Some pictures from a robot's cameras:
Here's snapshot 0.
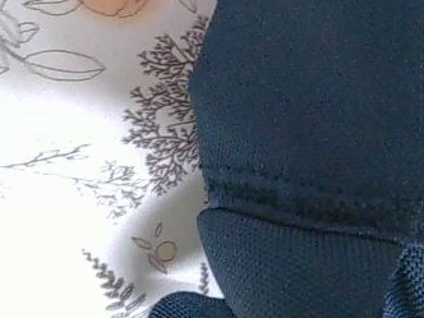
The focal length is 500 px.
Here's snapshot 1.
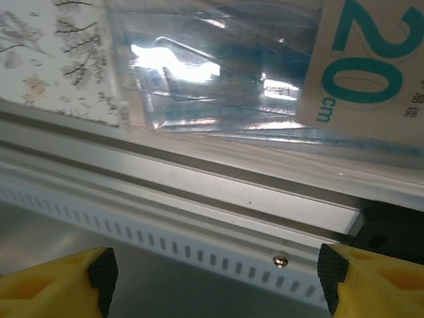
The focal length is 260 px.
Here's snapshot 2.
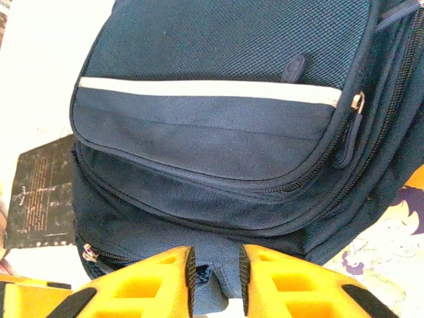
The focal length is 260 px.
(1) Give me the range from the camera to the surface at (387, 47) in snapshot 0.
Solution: 0.084m
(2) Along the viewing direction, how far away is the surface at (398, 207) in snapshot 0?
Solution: 0.076m
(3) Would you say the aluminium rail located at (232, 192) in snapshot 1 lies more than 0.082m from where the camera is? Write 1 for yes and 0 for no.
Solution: 1
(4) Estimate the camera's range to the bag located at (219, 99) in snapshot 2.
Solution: 0.161m
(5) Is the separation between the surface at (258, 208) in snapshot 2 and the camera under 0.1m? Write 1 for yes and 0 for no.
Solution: 0
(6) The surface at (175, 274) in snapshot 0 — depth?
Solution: 0.177m
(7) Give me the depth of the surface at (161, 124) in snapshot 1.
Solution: 0.144m
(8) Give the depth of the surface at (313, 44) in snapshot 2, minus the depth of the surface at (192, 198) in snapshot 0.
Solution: -0.031m
